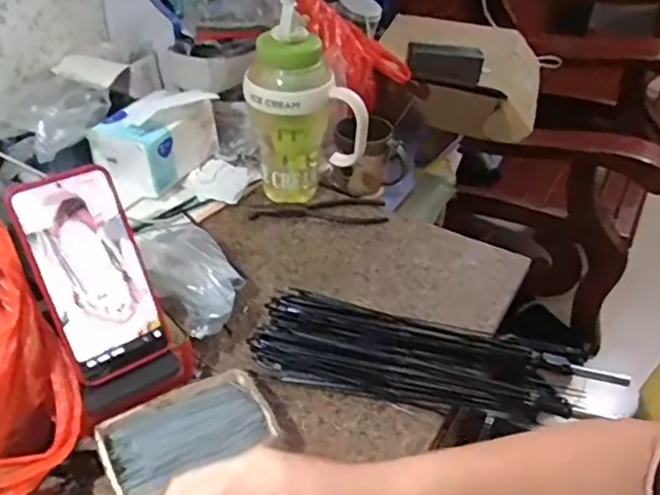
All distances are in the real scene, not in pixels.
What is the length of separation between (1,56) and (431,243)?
1.965ft

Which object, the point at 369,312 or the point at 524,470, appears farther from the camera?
the point at 369,312

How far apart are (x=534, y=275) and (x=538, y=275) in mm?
12

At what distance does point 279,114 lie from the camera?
2.314 ft

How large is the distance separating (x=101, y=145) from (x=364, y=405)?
45.6cm

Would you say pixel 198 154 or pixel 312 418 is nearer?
pixel 312 418

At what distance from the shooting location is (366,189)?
0.913 metres

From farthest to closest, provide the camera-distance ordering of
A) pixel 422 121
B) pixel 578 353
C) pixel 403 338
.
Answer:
pixel 578 353
pixel 422 121
pixel 403 338

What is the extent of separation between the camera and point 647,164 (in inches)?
51.31

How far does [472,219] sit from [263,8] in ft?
3.178

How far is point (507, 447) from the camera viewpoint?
373mm

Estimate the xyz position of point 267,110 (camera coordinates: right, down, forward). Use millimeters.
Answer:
(-72, -158, 708)

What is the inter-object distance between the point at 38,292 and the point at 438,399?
354 mm

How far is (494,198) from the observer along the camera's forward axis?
1.631m

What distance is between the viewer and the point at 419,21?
4.320ft

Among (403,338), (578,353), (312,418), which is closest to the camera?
(312,418)

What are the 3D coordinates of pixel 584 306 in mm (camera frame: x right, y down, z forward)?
(702, 163, 1694)

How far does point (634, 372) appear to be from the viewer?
7.948ft

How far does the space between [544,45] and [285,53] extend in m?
1.610

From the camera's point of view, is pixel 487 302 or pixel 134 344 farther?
pixel 487 302

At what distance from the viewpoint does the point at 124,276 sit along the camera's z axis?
0.498m

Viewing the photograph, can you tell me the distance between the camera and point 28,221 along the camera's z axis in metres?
0.458

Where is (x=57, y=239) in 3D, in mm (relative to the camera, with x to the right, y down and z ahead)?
(-208, -6, 467)
